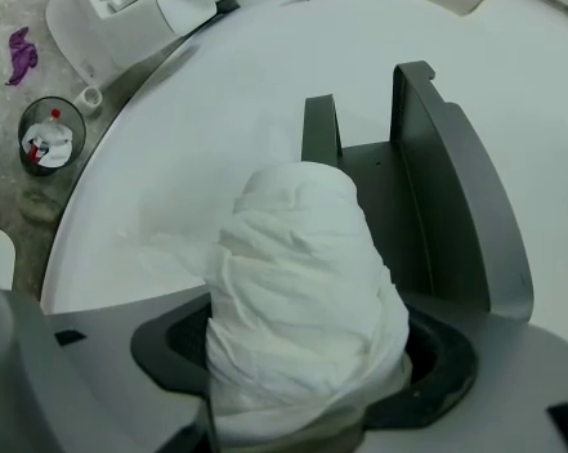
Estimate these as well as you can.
Which of the two, the spot at pixel (x=414, y=116) or the holder at pixel (x=454, y=207), is further from the camera?
[A] the spot at pixel (x=414, y=116)
[B] the holder at pixel (x=454, y=207)
A
Which of the two, the spot at pixel (x=430, y=282) or the spot at pixel (x=318, y=52), is further from the camera?
[A] the spot at pixel (x=430, y=282)
[B] the spot at pixel (x=318, y=52)
B
Which of the two, the spot at pixel (x=407, y=125) or the spot at pixel (x=411, y=94), is further from the camera?
[A] the spot at pixel (x=411, y=94)
[B] the spot at pixel (x=407, y=125)
B
Which of the two, the spot at pixel (x=438, y=115) or the spot at pixel (x=251, y=86), is further from the camera?
[A] the spot at pixel (x=438, y=115)
[B] the spot at pixel (x=251, y=86)
B
